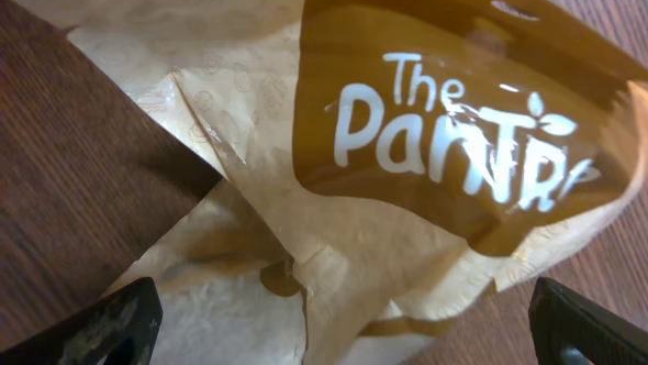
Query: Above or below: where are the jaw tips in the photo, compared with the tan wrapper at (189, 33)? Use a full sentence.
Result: In the photo, the jaw tips are below the tan wrapper at (189, 33).
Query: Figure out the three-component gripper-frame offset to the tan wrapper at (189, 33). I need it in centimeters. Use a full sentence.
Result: In gripper coordinates, the offset from the fingertips to the tan wrapper at (189, 33) is 2.9 cm left, 6.6 cm up and 0.1 cm back.
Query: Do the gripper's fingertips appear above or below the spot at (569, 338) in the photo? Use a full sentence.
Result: The gripper's fingertips appear above the spot at (569, 338) in the photo.
